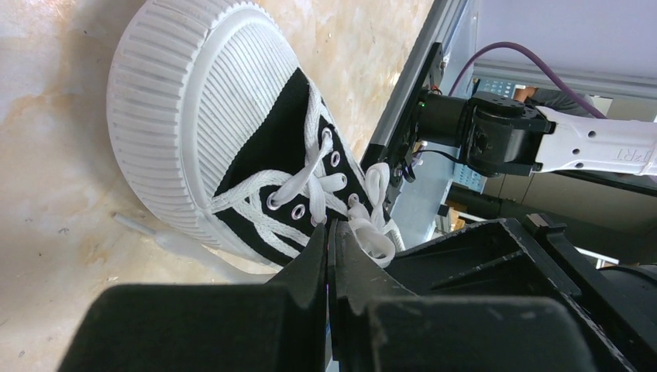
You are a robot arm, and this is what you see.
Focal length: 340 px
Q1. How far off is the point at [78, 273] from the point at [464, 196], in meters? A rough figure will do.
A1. Straight line: 4.89 m.

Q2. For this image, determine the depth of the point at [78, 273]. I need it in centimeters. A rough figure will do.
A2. About 13 cm.

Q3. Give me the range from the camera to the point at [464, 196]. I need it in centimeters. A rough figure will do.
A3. Roughly 463 cm from the viewpoint.

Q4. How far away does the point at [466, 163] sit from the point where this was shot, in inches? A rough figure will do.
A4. That's 16 in.

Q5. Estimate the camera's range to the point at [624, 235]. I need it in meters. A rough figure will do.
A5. Roughly 3.50 m.

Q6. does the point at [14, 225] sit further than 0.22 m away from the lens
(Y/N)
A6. N

